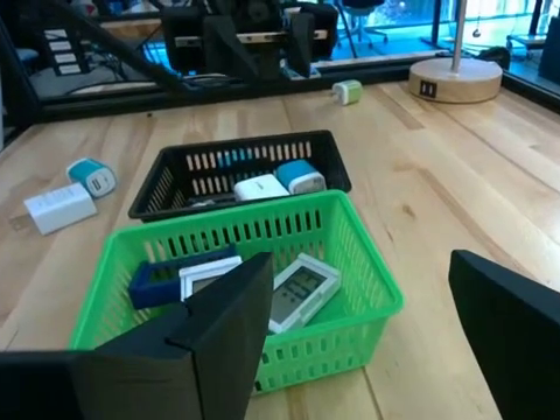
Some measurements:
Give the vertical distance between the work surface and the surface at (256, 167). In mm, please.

About 28 millimeters

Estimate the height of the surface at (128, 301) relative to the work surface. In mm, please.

About 34 millimeters

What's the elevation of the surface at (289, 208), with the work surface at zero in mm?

About 52 millimeters

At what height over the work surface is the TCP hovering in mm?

About 119 millimeters

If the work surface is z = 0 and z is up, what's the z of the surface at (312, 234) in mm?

About 28 millimeters

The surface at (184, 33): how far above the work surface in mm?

About 132 millimeters

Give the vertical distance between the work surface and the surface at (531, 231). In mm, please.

About 0 millimeters

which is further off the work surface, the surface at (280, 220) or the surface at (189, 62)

The surface at (189, 62)

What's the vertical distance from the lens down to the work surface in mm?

About 196 millimeters

